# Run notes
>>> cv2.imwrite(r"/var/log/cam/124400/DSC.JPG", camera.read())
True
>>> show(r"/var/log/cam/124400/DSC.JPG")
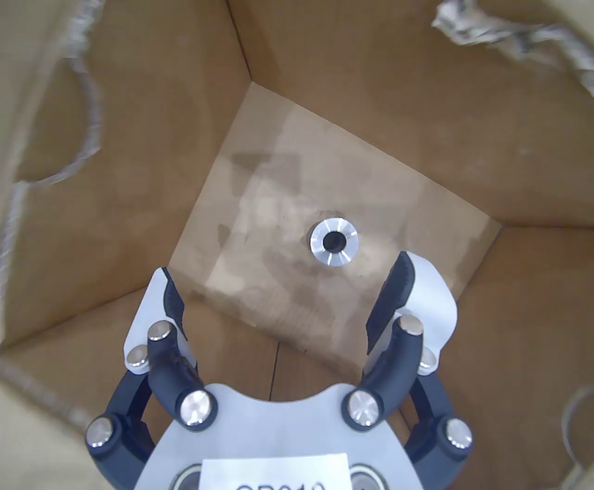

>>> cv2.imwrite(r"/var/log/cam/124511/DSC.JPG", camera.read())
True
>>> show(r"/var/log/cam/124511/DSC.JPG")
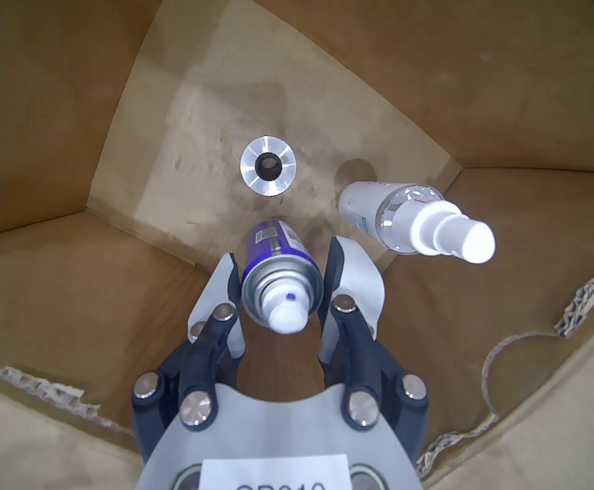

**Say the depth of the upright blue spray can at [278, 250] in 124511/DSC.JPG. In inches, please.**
4.3

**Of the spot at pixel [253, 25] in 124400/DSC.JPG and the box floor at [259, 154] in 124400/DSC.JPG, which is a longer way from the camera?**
box floor at [259, 154] in 124400/DSC.JPG

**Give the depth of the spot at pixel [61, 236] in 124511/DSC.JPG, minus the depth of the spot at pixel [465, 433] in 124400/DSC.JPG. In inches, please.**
4.1

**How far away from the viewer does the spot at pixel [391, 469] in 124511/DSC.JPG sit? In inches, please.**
2.1

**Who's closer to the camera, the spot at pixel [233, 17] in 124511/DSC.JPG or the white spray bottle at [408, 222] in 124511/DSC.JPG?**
white spray bottle at [408, 222] in 124511/DSC.JPG

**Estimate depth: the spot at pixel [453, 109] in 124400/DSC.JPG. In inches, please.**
5.1

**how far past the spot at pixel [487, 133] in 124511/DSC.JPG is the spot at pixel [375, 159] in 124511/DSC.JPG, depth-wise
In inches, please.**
2.4

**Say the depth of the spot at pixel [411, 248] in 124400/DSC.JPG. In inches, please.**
9.2

